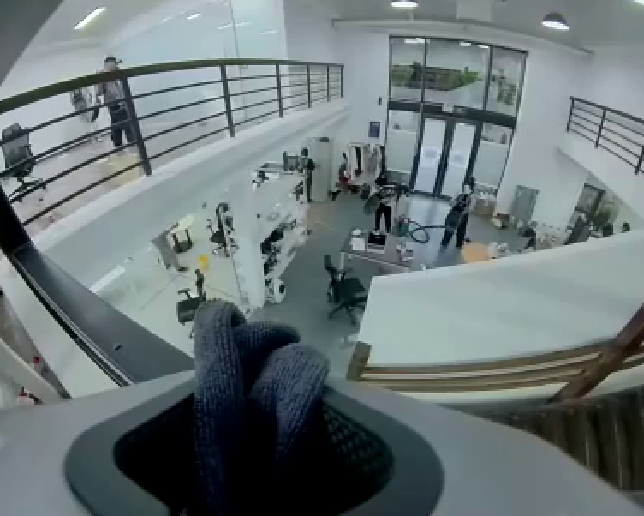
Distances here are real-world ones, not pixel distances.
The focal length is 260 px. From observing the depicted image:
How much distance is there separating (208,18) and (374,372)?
5.822m

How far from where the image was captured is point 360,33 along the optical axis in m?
5.023

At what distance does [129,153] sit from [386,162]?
6502 mm

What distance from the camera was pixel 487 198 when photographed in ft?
21.286

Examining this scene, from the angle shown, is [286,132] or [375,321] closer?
[375,321]

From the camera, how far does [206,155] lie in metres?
2.090

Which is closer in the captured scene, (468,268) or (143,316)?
(468,268)

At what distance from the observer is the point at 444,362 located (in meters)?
2.125

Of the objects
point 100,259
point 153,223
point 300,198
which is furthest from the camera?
point 300,198

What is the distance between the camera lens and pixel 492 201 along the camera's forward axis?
255.20 inches

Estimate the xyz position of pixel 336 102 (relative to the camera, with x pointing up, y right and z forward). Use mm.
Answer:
(3555, 456, 5495)

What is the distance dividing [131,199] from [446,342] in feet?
8.388

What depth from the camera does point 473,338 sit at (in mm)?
1893

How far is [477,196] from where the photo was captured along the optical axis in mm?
6581

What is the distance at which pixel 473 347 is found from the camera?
194.4cm

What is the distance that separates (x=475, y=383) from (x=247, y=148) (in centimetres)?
313.6

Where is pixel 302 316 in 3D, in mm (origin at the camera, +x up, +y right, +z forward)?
(-895, -285, 3927)
